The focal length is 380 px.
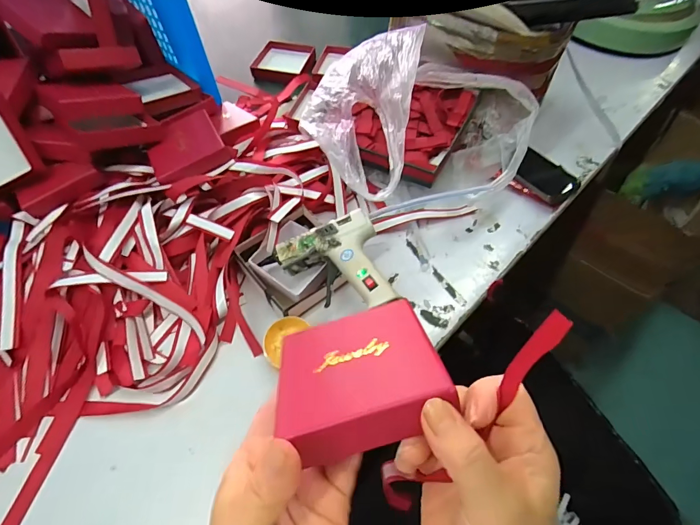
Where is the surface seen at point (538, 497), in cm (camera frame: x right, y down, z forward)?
(8.4, 10.5, 17.0)

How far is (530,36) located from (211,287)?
0.506m

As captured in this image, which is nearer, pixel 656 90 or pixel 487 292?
pixel 487 292

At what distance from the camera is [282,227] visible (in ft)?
1.477

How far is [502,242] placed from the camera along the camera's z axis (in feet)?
1.584

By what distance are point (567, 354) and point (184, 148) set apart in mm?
1127

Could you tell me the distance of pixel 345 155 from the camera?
1.396ft

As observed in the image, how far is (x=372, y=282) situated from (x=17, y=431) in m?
0.363

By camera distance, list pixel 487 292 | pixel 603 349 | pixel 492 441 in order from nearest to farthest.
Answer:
pixel 492 441 < pixel 487 292 < pixel 603 349

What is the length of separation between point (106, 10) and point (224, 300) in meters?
0.392

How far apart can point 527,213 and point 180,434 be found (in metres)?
0.480

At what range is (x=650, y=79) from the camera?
67.8 centimetres

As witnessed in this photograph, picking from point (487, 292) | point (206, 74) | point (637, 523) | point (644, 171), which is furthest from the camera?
point (644, 171)

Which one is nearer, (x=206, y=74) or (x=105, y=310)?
(x=105, y=310)

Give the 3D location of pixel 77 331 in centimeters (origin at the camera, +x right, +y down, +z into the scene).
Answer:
(-28.3, 7.1, 39.7)

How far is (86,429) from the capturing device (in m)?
0.364

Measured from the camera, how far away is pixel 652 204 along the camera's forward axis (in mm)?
898

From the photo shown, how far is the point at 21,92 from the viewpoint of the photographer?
0.451 metres

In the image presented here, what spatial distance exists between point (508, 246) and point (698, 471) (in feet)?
4.033

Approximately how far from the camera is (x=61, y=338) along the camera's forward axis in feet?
1.295

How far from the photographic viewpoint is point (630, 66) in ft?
2.370

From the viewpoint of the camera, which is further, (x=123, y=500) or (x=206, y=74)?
(x=206, y=74)

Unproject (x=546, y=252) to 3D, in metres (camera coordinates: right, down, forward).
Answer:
(0.449, -0.023, 0.871)
